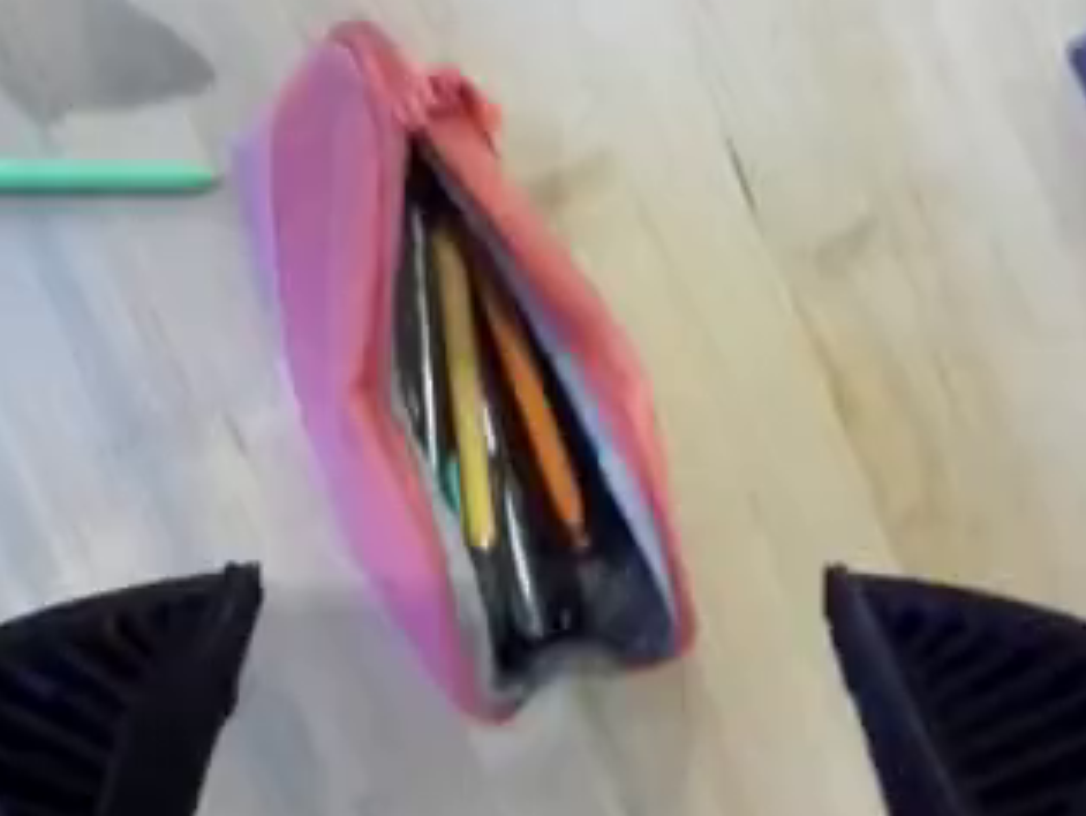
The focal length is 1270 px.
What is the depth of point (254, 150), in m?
0.43
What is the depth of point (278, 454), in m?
0.45
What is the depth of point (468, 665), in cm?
37.5
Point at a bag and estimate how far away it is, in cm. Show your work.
Position in the image: (458, 350)
Opposite edges: (339, 30), (566, 658)
Size in pixels = √((566 − 339)² + (658 − 30)²) = 668 px
Real size ≈ 21.4 cm
Depth = focal length × real size ÷ size in pixels = 1270 × 21.4 ÷ 668 = 40.7 cm
